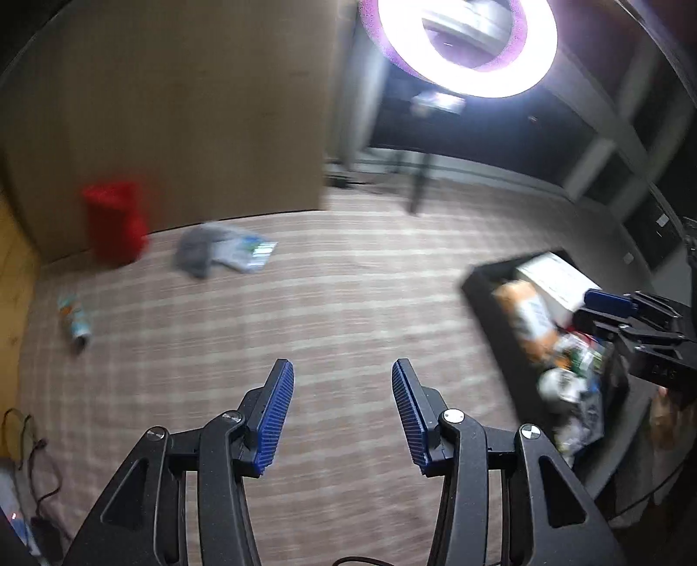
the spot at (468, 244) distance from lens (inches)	15.3
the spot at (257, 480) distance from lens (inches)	7.5
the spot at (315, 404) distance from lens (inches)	9.3
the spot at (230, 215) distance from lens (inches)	12.9
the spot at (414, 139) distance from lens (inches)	17.7
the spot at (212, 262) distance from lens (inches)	11.3
